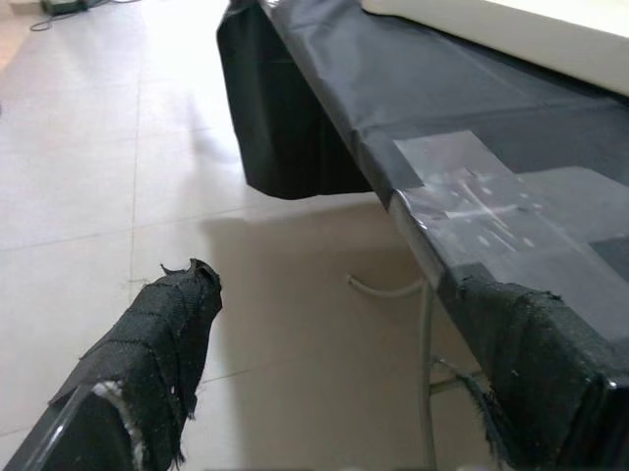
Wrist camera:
viewer distance to point (400, 196) = 0.206 meters.
depth of point (522, 71) = 0.318 meters.
which nearer point (571, 437) vs point (287, 351) = Point (571, 437).
